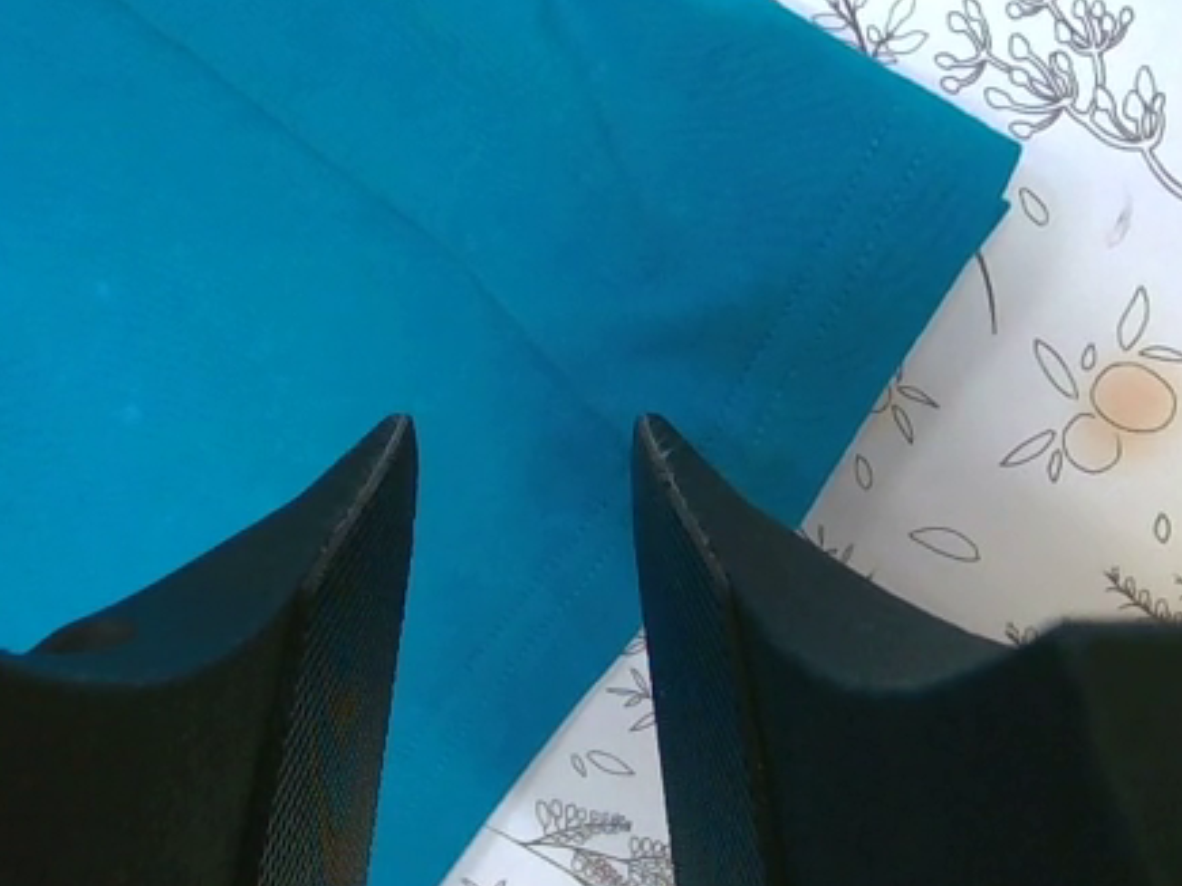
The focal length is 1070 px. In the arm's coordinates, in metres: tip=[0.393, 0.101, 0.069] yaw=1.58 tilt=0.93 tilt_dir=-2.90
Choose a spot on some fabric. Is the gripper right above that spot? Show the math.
Fabric: at (158, 112)
Spot straight below the gripper: (607, 412)
Gap right in the picture ≈ -0.099 m
Gap up in the picture ≈ 0.062 m
Picture right, in the arm's axes = (cos(yaw), sin(yaw)) = (cos(1.58), sin(1.58)) = (-0.009, 1.000)
Picture up, in the arm's axes = (-sin(yaw), cos(yaw)) = (-1.000, -0.009)
Move = gap right × picture right + gap up × picture up = -0.099 × (-0.009, 1.000) + 0.062 × (-1.000, -0.009) = (-0.061, -0.100) m
Goal = tip + move = (0.393, 0.101) + (-0.061, -0.100) = (0.332, 0.001) m
Length of the move = √((-0.061)² + (-0.100)²) = 0.117 m
Lined up (within 0.02 m)? 0.117 ≥ 0.02, so no
